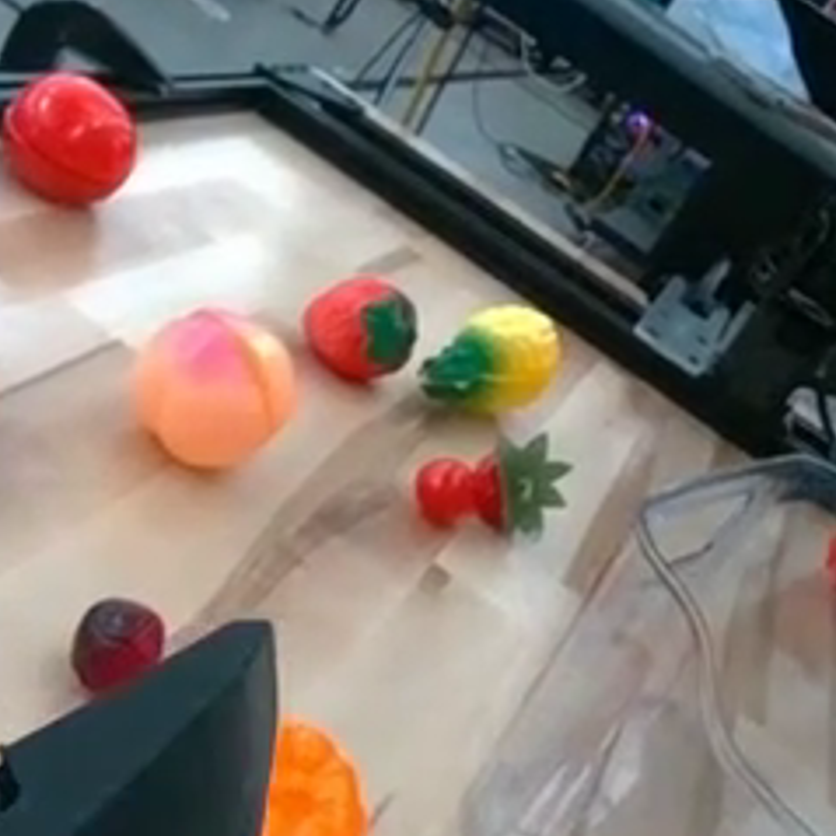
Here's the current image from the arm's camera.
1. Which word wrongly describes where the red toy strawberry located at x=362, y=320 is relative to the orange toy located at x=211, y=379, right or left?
left
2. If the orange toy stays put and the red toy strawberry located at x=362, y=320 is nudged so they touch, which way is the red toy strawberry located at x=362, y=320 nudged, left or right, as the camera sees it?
left
